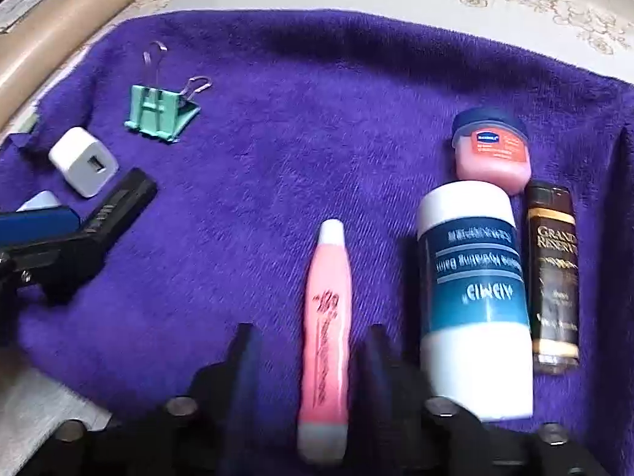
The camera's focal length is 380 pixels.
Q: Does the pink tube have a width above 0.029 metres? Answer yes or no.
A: No
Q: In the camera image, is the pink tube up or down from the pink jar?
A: Down
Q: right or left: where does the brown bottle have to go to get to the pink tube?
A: Left
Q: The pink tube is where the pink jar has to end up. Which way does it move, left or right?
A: Left
